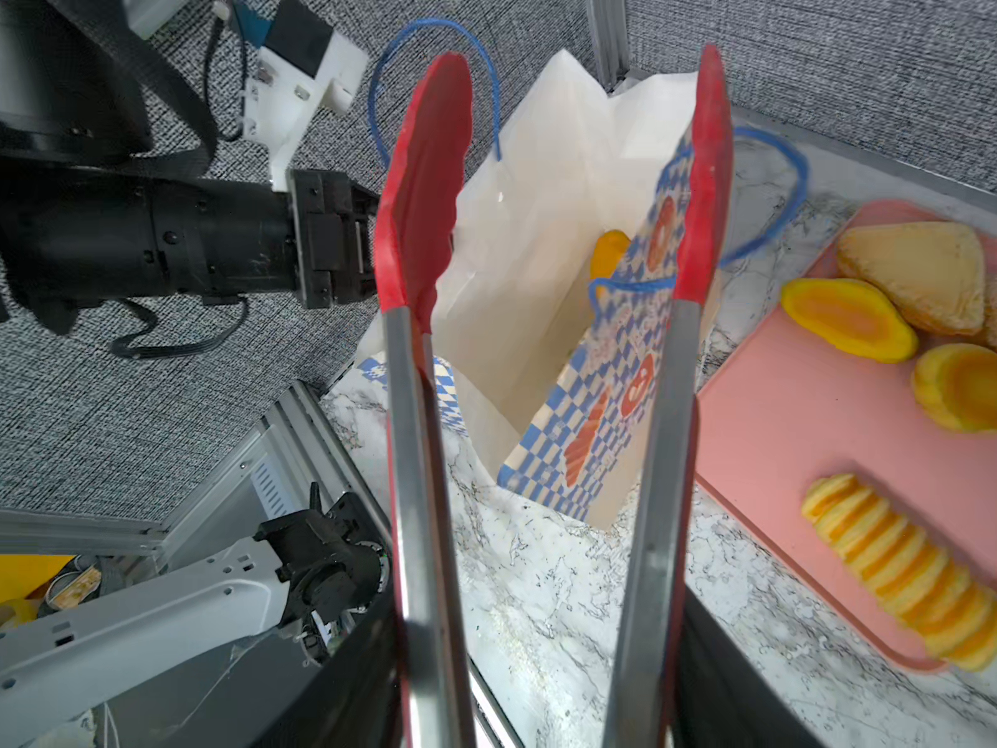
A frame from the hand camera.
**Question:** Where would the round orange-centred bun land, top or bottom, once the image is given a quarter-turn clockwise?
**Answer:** Bottom.

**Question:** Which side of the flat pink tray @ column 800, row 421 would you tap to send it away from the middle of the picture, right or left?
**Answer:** Left.

